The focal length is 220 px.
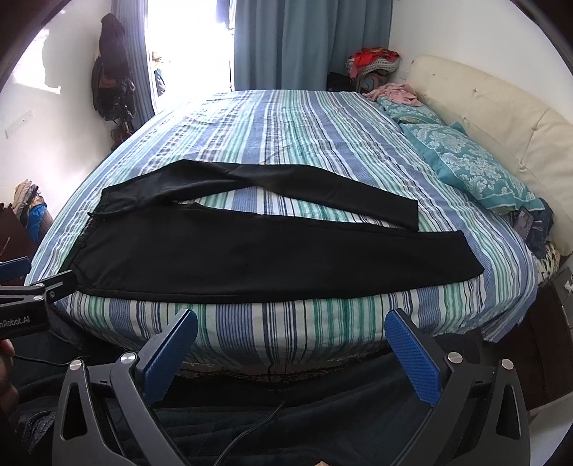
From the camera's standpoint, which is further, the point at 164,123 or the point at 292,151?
the point at 164,123

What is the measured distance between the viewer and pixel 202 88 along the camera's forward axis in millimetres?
2241

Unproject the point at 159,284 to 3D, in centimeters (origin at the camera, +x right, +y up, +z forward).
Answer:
(-21.3, -6.7, 31.1)

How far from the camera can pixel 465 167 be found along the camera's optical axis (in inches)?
20.97

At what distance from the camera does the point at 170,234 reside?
37.9cm

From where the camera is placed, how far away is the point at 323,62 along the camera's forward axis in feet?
5.48

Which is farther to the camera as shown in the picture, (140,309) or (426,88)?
(426,88)

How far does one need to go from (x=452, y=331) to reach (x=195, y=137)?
101.4cm

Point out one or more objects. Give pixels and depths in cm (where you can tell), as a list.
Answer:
- cream headboard [501, 107]
- striped bed [286, 121]: 87.5 cm
- cable [250, 430]

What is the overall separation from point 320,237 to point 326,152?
421 mm

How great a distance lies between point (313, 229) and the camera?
0.41 meters

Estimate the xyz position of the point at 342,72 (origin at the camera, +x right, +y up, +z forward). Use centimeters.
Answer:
(59.0, 192.0, 185.5)

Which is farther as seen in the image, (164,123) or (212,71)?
(212,71)

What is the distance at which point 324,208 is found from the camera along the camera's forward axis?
47.3cm

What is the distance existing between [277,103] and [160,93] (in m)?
2.36

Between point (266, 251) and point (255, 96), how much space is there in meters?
1.33

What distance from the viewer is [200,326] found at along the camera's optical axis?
0.29m

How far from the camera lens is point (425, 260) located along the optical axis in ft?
1.24
